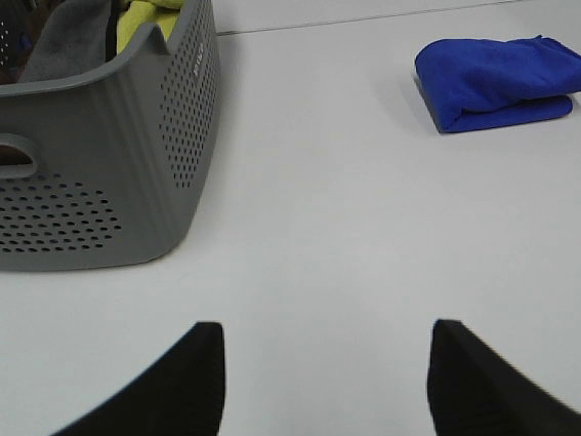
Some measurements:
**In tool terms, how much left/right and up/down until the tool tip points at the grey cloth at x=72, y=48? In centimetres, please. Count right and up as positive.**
-22.0, +5.7

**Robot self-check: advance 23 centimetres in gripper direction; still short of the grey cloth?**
Yep.

